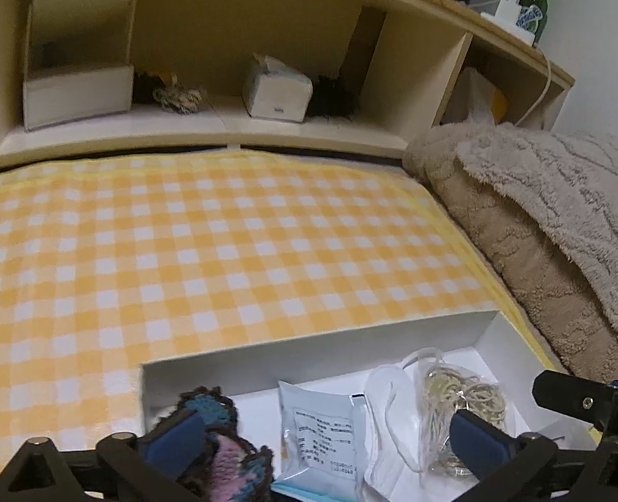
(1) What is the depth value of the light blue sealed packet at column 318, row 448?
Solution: 235 mm
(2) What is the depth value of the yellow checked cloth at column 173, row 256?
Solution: 347 mm
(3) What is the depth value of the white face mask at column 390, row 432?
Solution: 256 mm
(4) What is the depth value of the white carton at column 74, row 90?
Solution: 459 mm
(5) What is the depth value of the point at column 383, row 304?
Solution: 369 mm
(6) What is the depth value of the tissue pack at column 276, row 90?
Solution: 582 mm
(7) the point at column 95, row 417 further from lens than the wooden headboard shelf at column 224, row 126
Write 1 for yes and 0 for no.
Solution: 0
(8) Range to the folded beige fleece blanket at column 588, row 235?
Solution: 373 mm
